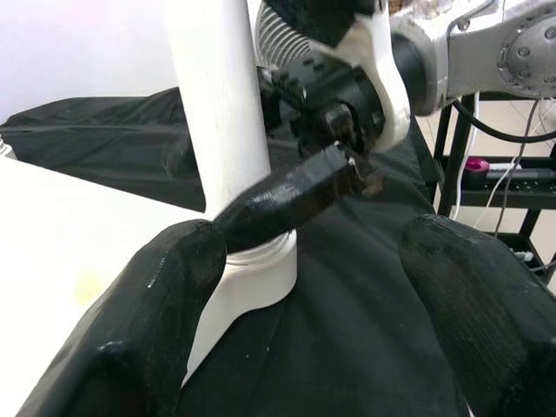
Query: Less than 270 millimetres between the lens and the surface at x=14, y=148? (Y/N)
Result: N.
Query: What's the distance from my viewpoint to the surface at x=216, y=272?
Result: 93 millimetres.
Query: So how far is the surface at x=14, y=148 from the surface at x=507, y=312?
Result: 634 millimetres.
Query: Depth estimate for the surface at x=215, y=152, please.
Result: 177 millimetres.
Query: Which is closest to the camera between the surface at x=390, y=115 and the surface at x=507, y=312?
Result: The surface at x=507, y=312.
